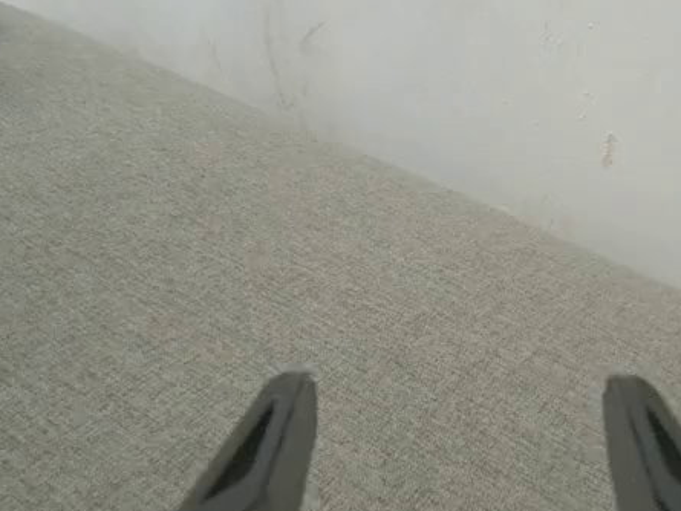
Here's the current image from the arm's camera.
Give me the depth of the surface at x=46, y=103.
Roughly 39 cm.

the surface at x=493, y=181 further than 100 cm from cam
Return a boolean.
False

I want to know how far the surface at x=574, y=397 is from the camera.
Roughly 23 cm.

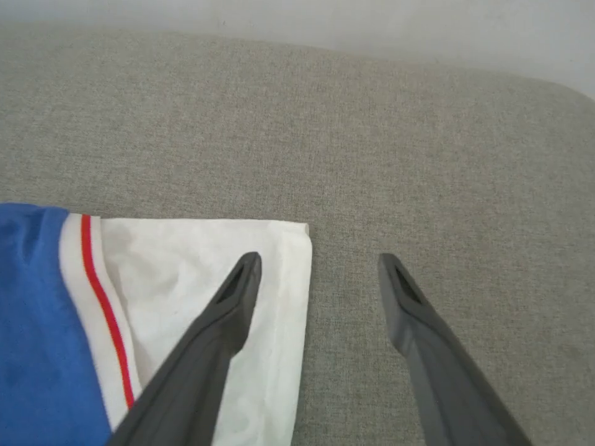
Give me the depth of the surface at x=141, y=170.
Roughly 21 cm.

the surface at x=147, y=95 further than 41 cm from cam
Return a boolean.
False

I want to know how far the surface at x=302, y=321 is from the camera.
Roughly 17 cm.

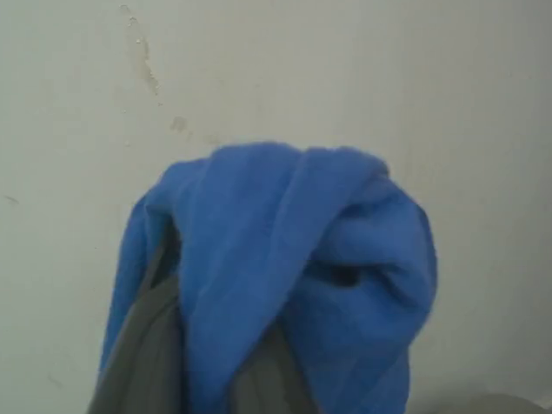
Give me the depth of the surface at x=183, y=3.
Roughly 39 cm.

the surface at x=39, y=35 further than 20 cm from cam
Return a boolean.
True

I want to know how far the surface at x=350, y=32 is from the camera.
Roughly 50 cm.

